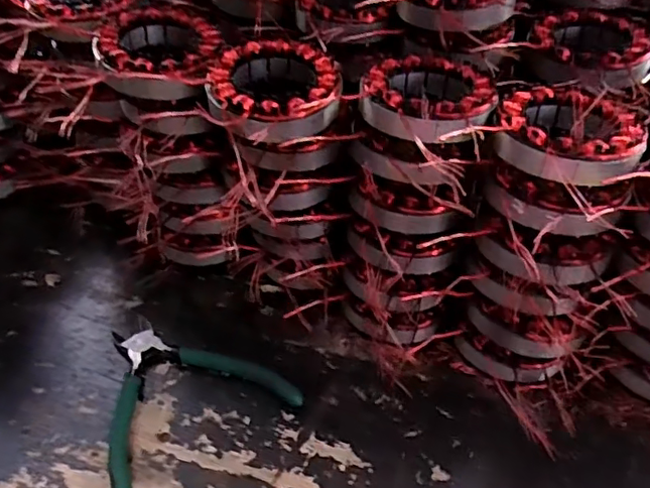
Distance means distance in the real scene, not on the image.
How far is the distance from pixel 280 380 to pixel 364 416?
0.065 metres

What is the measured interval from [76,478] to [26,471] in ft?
0.107

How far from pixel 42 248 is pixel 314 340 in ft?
0.847

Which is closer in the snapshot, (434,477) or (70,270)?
(434,477)

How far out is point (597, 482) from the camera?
37.2 centimetres

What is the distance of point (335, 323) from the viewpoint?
0.462 metres

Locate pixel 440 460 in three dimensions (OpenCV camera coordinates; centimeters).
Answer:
(7.7, 14.3, 38.1)

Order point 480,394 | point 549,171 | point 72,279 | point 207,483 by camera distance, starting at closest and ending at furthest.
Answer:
point 549,171, point 207,483, point 480,394, point 72,279

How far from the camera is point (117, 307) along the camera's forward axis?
0.470 metres

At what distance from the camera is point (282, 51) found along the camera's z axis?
394mm

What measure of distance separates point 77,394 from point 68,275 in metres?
0.119

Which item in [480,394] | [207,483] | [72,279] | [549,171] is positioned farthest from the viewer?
[72,279]

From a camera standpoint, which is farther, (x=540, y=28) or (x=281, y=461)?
(x=540, y=28)

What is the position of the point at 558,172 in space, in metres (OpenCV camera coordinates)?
(0.131, -0.040, 0.323)

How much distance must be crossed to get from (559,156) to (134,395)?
319mm

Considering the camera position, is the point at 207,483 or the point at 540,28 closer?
the point at 207,483

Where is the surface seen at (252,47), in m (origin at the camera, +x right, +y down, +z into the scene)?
(-0.050, -0.134, 0.393)

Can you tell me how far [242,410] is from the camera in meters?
0.398

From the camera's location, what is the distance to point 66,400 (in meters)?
0.400

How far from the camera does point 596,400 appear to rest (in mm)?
418

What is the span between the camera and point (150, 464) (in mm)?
371

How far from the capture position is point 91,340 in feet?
1.457

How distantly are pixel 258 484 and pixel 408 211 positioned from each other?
0.200m
